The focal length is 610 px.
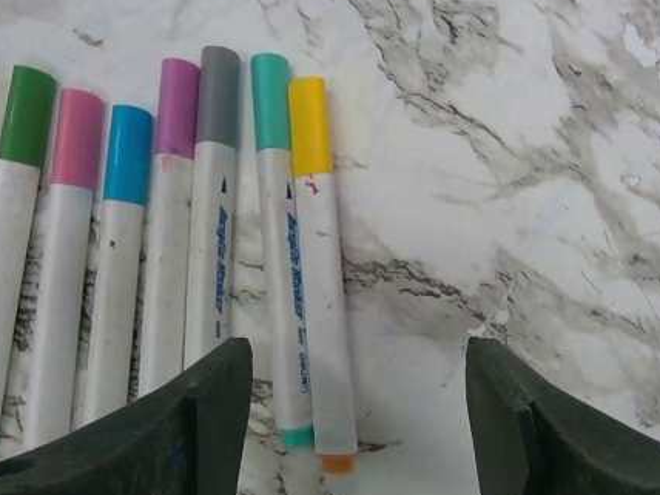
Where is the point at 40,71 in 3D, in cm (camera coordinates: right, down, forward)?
(-9.0, -5.5, 20.1)

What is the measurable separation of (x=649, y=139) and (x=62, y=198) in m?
0.19

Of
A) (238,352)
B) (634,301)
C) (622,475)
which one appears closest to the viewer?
(622,475)

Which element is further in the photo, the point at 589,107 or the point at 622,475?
the point at 589,107

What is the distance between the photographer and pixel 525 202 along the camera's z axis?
19.3cm

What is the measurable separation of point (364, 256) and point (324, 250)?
17 millimetres

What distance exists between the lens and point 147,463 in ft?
0.27

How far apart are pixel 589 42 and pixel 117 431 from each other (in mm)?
181

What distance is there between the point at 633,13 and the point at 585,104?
3.4 centimetres

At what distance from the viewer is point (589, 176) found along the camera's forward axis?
191 millimetres

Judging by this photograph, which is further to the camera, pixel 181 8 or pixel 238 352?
pixel 181 8

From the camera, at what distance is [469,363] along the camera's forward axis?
141mm

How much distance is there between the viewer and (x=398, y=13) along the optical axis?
200 mm

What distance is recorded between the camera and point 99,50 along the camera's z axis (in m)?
0.21

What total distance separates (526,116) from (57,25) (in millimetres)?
156

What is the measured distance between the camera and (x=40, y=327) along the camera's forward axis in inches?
7.66

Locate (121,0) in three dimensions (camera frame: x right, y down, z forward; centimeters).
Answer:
(-6.8, -8.1, 20.8)

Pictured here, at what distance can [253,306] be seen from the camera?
0.653 ft

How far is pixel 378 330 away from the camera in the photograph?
0.20 metres

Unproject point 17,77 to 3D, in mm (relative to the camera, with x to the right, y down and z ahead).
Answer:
(-96, -52, 199)

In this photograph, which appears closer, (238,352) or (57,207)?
(238,352)

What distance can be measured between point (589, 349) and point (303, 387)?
0.09 meters

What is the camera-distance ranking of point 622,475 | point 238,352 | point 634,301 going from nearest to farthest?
point 622,475 → point 238,352 → point 634,301
